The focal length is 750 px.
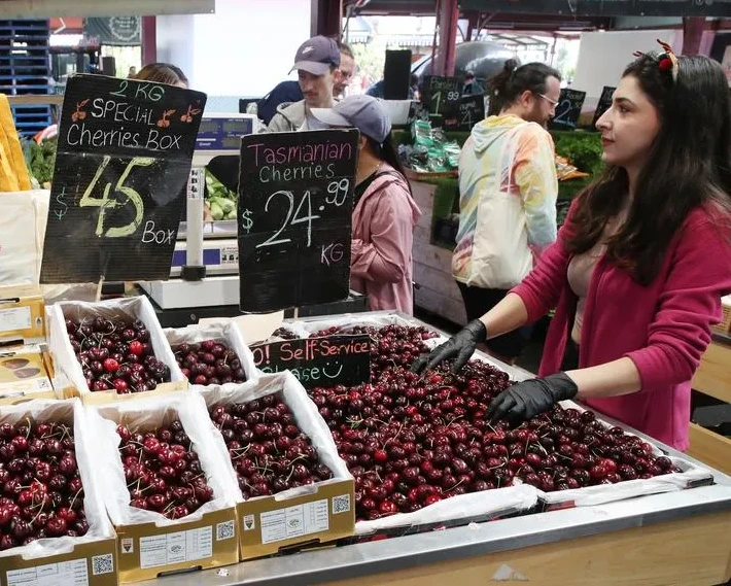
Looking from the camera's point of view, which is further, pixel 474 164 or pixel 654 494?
pixel 474 164

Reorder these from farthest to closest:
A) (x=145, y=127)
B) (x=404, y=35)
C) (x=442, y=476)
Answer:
(x=404, y=35) → (x=145, y=127) → (x=442, y=476)

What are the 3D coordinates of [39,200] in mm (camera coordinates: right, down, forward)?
(-1115, -317, 2582)

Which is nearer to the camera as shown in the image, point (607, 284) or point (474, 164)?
point (607, 284)

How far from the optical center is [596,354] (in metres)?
2.44

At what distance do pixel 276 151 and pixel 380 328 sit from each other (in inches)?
36.0

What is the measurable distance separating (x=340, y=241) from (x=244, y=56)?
9.39 m

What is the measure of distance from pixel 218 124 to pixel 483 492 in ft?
6.65

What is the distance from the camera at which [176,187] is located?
2303mm

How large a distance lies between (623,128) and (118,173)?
1.50 meters

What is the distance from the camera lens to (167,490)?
5.15 feet

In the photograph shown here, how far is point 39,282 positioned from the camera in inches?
88.1

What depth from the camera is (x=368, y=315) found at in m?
2.95

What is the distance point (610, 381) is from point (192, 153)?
1.41 m

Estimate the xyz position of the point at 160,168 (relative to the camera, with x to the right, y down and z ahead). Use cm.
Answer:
(-62, -37, 226)

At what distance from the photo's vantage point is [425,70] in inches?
638

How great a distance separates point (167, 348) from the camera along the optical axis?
2.06 meters

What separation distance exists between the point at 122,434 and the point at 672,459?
4.73ft

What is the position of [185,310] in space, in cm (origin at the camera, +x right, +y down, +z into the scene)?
(-73, 7, 308)

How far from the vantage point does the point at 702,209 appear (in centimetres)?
217

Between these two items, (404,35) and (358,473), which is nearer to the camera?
(358,473)

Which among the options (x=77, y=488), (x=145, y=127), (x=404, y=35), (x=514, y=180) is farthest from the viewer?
(x=404, y=35)

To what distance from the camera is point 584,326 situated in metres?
2.48
